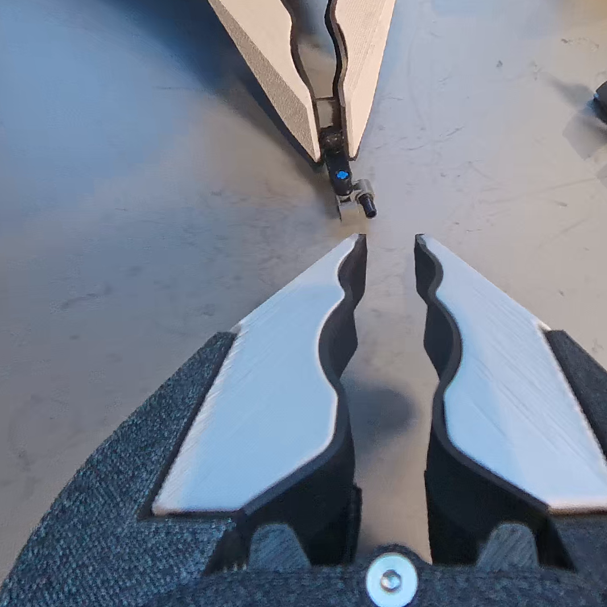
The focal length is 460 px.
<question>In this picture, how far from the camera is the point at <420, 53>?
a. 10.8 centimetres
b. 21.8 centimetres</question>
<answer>b.</answer>
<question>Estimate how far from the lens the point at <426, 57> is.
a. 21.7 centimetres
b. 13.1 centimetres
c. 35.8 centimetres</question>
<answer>a.</answer>
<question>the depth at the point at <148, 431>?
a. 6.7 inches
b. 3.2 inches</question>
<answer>b.</answer>
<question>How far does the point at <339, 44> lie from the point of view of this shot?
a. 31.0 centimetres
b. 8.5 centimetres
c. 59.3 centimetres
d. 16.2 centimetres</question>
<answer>d.</answer>
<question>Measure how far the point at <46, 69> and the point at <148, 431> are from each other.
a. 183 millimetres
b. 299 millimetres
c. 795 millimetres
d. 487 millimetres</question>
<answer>a.</answer>
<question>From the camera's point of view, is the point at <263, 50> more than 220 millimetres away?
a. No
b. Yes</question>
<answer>a.</answer>
